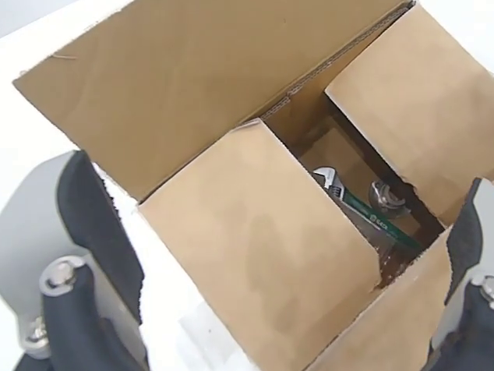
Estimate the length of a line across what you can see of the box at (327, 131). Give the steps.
Physical size ≈ 31.2 cm
Endpoints: (177, 259), (445, 31)
Apparent size = sqrt((445 - 177)^2 + (259 - 31)^2) = 352 px
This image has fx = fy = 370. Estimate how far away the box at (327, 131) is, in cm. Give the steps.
Distance = focal length * physical size / apparent size = 370 * 31.2 / 352 = 32.8 cm
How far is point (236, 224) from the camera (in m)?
0.292
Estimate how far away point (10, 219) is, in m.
0.084
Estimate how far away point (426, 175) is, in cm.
34.5
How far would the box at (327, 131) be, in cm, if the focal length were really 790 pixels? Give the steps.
Distance = focal length * physical size / apparent size = 790 * 31.2 / 352 = 70.0 cm
